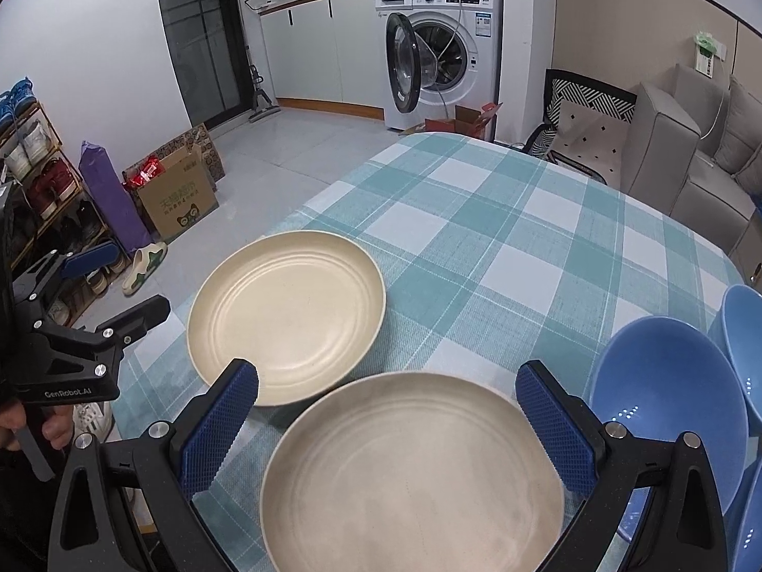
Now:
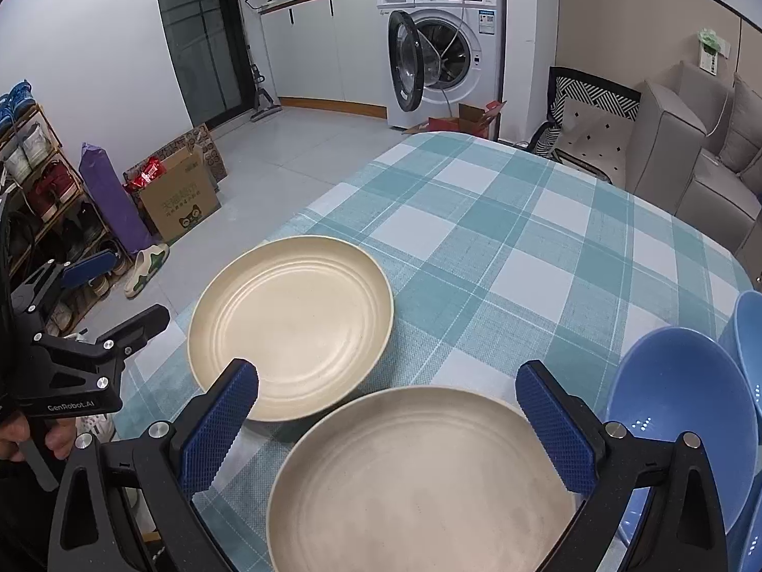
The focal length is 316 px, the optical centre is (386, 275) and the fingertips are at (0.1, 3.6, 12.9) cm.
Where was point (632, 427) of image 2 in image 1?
[623, 419]
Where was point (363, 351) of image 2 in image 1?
[356, 340]
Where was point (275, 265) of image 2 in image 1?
[272, 259]
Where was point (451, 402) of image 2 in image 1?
[440, 389]
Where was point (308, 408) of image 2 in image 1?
[302, 393]
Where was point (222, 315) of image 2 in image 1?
[220, 308]
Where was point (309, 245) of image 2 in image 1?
[305, 239]
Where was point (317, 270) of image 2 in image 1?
[313, 263]
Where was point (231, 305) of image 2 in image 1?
[229, 298]
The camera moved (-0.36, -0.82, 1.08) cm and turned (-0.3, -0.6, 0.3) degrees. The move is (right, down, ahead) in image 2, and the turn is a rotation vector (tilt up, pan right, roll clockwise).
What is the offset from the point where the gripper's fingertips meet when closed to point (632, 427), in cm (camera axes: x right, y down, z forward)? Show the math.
Same point in image 1: (623, 419)
Lens distortion: too large to triangulate
Depth: about 16.0 cm
Right of the camera: about 18.4 cm
Down from the camera: about 11.3 cm
Offset = (right, down, depth) - fingertips = (18.4, 11.3, 16.0) - (0.1, 3.6, 12.9) = (18.3, 7.7, 3.1) cm
Between the fingers? no
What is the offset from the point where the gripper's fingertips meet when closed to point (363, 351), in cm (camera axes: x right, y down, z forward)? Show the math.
Same point in image 1: (356, 340)
Lens distortion: small
With the camera's turn undone = (356, 340) rotated by (0.3, 0.6, -0.3) degrees = (360, 338)
Shift in y = 338 - 351 = -13 px
Pixels from centre = 338 - 275 = 63 px
Depth = (focal length * move down - pixels from centre * move ahead) / shift = (316 * (-0.82) - 63 * 1.08) / (-13) = (-259.12 - 68.04) / (-13) = -327.16 / (-13) = 25.2 cm
Right of the camera = (x - centre x) * depth / focal length = (363 - 386) * 25.2 / 316 = -1.8 cm
Down from the camera = (y - centre y) * depth / focal length = (351 - 275) * 25.2 / 316 = 6.1 cm
Offset = (right, down, depth) - fingertips = (-1.8, 6.1, 25.2) - (0.1, 3.6, 12.9) = (-1.9, 2.5, 12.3) cm
Between the fingers? no
